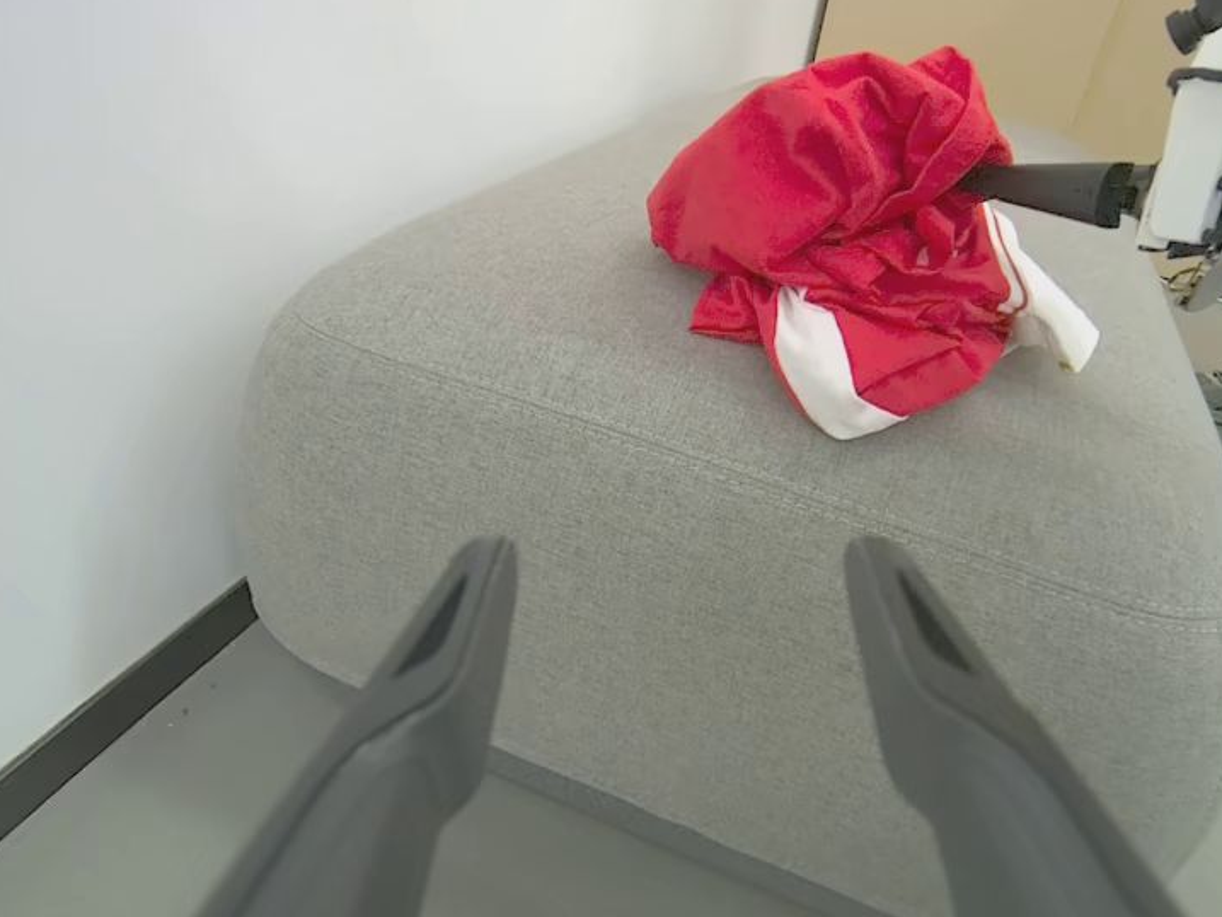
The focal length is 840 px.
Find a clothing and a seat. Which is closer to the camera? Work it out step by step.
Clothing: at (853, 196), depth ≈ 36.9 cm
Seat: at (563, 367), depth ≈ 41.1 cm
Depths: 36.9 < 41.1
Closer to the camera: clothing
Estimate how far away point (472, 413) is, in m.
0.407
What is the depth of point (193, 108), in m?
0.468
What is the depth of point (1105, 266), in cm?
62.6
